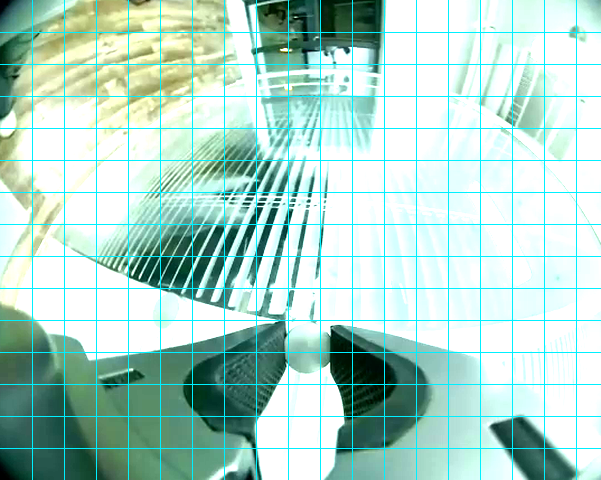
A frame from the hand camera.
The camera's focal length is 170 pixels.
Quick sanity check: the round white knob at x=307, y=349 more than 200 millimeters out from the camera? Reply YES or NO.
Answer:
NO
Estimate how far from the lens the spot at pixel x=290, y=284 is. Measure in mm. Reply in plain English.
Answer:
I'd estimate 157 millimeters.
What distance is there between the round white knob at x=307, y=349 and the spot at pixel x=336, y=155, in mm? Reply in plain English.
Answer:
That's roughly 306 millimeters.
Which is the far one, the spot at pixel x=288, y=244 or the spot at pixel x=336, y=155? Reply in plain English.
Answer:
The spot at pixel x=336, y=155 is further away.
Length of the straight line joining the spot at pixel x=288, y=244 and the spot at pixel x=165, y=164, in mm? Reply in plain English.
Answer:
That's roughly 437 millimeters.
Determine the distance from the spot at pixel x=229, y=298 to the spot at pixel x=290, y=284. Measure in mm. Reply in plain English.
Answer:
The distance is about 60 millimeters.
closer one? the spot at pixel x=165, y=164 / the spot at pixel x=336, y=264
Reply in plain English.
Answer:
The spot at pixel x=336, y=264, it seems.
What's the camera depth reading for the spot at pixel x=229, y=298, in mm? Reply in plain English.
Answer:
About 152 millimeters.
